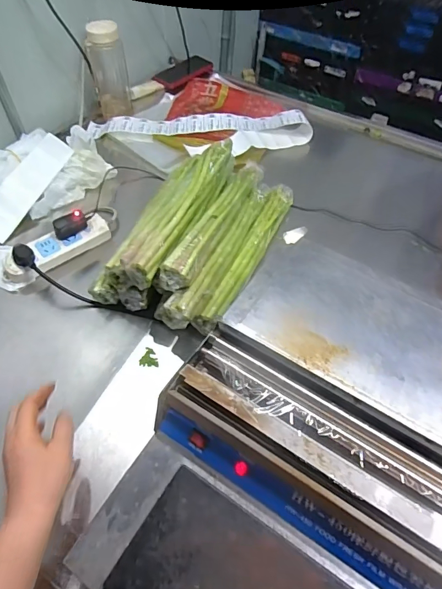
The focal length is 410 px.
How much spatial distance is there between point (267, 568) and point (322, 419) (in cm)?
14.0

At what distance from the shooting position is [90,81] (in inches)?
36.50

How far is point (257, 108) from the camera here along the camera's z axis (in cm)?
100.5

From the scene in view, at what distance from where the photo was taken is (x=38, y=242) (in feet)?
2.305

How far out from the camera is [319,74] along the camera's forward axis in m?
1.457

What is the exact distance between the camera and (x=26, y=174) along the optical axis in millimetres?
799

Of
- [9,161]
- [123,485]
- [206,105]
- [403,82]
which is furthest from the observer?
[403,82]

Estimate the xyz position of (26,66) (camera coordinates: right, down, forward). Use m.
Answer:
(-0.401, -0.470, 0.840)

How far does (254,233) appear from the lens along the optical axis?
72.0 cm

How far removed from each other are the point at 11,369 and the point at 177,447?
306 millimetres

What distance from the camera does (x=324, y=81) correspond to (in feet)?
4.792

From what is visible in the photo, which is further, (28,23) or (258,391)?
(28,23)

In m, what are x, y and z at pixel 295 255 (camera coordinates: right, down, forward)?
(0.093, -0.049, 0.509)

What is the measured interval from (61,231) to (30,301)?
13.1 cm

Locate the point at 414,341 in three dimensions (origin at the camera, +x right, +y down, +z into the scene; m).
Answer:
(0.208, 0.051, 0.438)

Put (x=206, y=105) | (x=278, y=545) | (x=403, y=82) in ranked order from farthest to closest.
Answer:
(x=403, y=82) > (x=206, y=105) > (x=278, y=545)

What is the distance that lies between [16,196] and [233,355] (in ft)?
1.969

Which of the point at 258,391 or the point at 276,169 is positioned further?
the point at 276,169

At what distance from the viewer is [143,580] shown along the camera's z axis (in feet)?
1.200

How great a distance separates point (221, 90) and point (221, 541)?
1007 millimetres

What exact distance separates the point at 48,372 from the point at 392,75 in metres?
1.374

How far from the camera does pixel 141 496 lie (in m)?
0.417

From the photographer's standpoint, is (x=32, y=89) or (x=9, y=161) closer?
(x=9, y=161)
